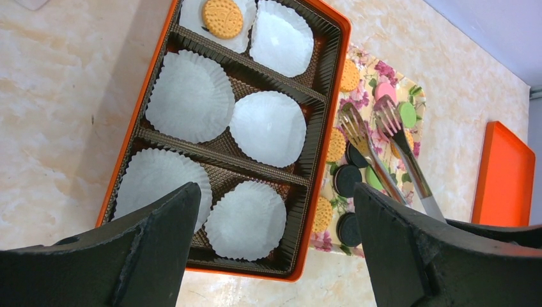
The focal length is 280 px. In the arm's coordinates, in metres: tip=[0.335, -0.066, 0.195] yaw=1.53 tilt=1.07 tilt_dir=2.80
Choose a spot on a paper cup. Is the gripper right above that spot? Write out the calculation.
Paper cup: pixel (245, 224)
Where the gripper would land: (198, 188)
Gap right in the image: about 0.055 m
Gap up in the image: about -0.041 m
Image right, in the arm's axes = (cos(yaw), sin(yaw)) = (cos(1.53), sin(1.53)) = (0.041, 0.999)
Image up, in the arm's axes = (-sin(yaw), cos(yaw)) = (-0.999, 0.041)
Move = gap right * image right + gap up * image up = 0.055 * (0.041, 0.999) + (-0.041) * (-0.999, 0.041) = (0.043, 0.053) m
Goal = tip + move = (0.335, -0.066) + (0.043, 0.053) = (0.378, -0.013) m
Length of the move = sqrt(0.043^2 + 0.053^2) = 0.068 m
Lined up (within 0.02 m)? 0.068 >= 0.02, so no
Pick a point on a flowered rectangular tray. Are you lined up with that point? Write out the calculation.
Flowered rectangular tray: pixel (377, 73)
Where the gripper would land: (198, 188)
Gap right in the image: about 0.276 m
Gap up in the image: about 0.184 m
Image right, in the arm's axes = (cos(yaw), sin(yaw)) = (cos(1.53), sin(1.53)) = (0.041, 0.999)
Image up, in the arm's axes = (-sin(yaw), cos(yaw)) = (-0.999, 0.041)
Move = gap right * image right + gap up * image up = 0.276 * (0.041, 0.999) + 0.184 * (-0.999, 0.041) = (-0.173, 0.283) m
Goal = tip + move = (0.335, -0.066) + (-0.173, 0.283) = (0.162, 0.217) m
Length of the move = sqrt((-0.173)^2 + 0.283^2) = 0.332 m
Lined up (within 0.02 m)? 0.332 >= 0.02, so no
